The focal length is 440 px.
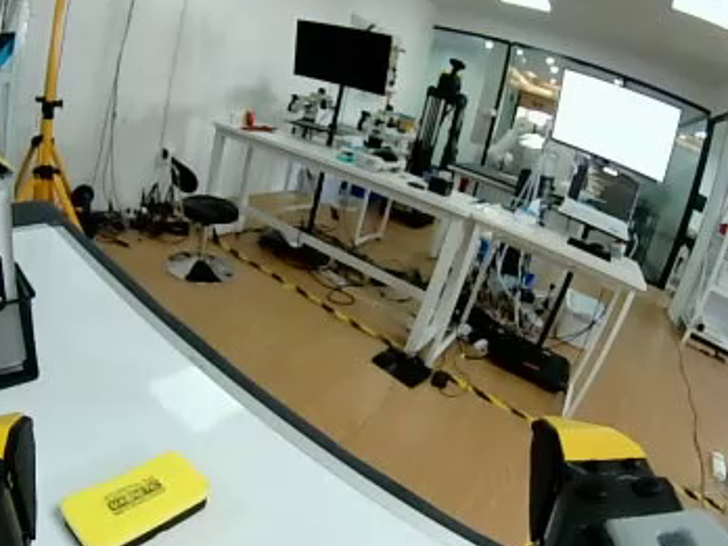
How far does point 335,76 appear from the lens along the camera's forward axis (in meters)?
2.415

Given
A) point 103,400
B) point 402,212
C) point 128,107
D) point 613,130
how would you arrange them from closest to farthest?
point 103,400 < point 613,130 < point 128,107 < point 402,212

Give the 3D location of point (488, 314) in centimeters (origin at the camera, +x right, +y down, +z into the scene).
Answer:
(75.7, 25.7, 259.1)

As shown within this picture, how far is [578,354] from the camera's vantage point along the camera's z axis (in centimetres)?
251.3

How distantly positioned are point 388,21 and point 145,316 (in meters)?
4.950

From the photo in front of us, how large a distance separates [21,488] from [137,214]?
9.544 ft

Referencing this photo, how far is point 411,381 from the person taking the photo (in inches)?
74.04

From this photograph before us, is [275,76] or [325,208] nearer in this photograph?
[275,76]

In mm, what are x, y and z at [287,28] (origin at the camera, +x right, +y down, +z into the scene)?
(-575, -2036, 3235)

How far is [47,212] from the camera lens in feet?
2.172

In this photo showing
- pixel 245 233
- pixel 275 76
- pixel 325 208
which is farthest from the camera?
pixel 325 208

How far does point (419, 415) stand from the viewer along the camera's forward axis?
5.612ft

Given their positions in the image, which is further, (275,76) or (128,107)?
(275,76)

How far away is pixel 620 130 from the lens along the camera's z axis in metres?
1.713

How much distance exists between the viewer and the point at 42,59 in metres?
1.715

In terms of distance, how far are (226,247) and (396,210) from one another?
2.137 m

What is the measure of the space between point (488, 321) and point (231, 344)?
149.3 cm

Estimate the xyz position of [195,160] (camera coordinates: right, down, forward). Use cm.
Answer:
(-123.0, -83.2, 300.6)

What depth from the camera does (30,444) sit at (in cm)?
7.3

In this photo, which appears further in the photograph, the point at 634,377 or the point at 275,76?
the point at 275,76

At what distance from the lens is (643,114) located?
162.1cm

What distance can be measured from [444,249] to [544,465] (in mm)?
1811

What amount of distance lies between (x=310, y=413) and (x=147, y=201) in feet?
6.535
